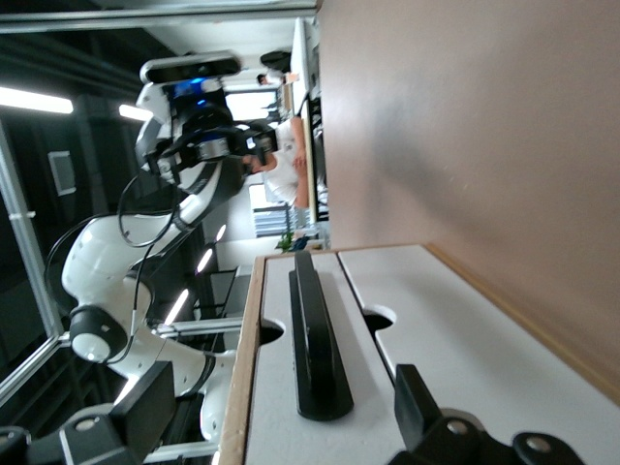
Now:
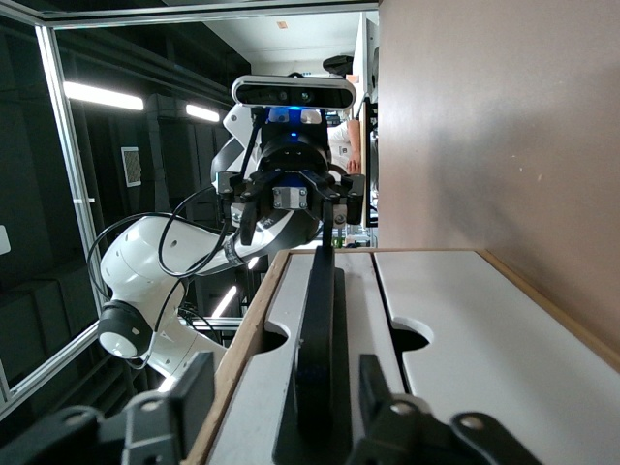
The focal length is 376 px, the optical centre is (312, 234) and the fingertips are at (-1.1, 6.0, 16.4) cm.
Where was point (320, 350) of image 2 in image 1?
[323, 333]
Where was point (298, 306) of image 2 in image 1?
[286, 304]
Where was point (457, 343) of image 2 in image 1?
[415, 321]
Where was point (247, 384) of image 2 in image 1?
[262, 367]
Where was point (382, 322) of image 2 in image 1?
[355, 309]
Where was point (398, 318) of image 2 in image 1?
[367, 306]
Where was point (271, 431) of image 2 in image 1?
[292, 396]
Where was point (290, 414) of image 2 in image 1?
[304, 381]
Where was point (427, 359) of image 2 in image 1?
[395, 336]
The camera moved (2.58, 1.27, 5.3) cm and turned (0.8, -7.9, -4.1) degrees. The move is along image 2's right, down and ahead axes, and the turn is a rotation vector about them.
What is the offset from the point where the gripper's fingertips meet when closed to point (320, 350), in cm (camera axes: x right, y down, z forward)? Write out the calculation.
In image 1: (323, 333)
Lens distortion: small
Corrected for the turn = (323, 333) rotated by (-0.8, 7.9, 4.1) degrees = (368, 342)
Shift in x = 368 - 320 = 48 px
Pixels from centre = 368 - 312 = 56 px
Depth = (focal length · move right - pixels from centre · move ahead) / shift = (376 · 2.58 - 56 · 5.3) / 48 = (970.08 - 296.8) / 48 = 673.28 / 48 = 14.0 cm
Right of the camera = (x - centre x) · depth / focal length = (320 - 312) · 14.0 / 376 = 0.3 cm
Down from the camera = (y - centre y) · depth / focal length = (350 - 234) · 14.0 / 376 = 4.3 cm
From the fingertips = (right, down, depth) - fingertips = (0.3, 4.3, 14.0) - (-1.1, 6.0, 16.4) = (1.4, -1.7, -2.4) cm
Would closing now pinch that exact spot? no
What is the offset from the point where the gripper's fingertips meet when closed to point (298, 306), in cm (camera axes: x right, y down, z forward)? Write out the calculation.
In image 1: (286, 304)
Lens distortion: small
Corrected for the turn = (286, 304) rotated by (-0.8, 7.9, 4.1) degrees = (333, 309)
Shift in x = 333 - 298 = 35 px
Pixels from centre = 333 - 312 = 21 px
Depth = (focal length · move right - pixels from centre · move ahead) / shift = (376 · 2.58 - 21 · 5.3) / 35 = (970.08 - 111.3) / 35 = 858.78 / 35 = 24.5 cm
Right of the camera = (x - centre x) · depth / focal length = (298 - 312) · 24.5 / 376 = -0.9 cm
Down from the camera = (y - centre y) · depth / focal length = (306 - 234) · 24.5 / 376 = 4.7 cm
From the fingertips = (right, down, depth) - fingertips = (-0.9, 4.7, 24.5) - (-1.1, 6.0, 16.4) = (0.2, -1.3, 8.1) cm
Would closing now pinch that exact spot? no
